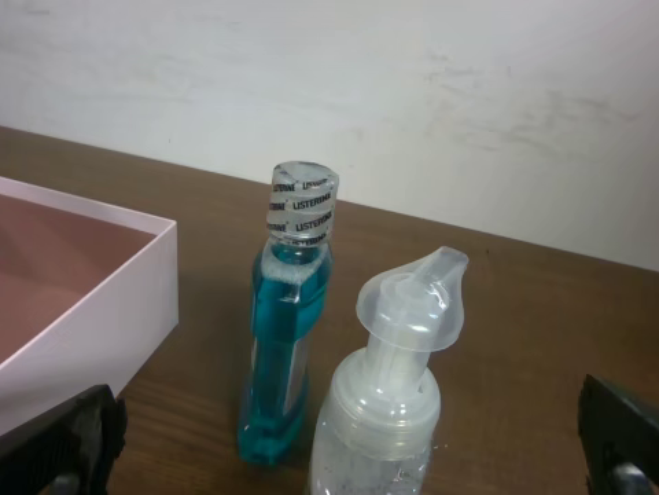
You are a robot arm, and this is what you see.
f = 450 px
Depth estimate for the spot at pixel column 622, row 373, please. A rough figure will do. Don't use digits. Forty centimetres
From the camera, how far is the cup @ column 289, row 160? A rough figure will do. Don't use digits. Cup not found
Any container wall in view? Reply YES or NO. YES
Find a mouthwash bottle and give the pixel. column 287, row 330
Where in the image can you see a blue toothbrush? Not in frame
